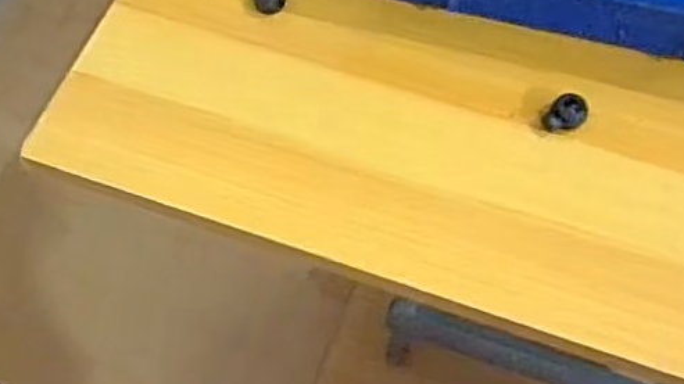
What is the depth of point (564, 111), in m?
0.387
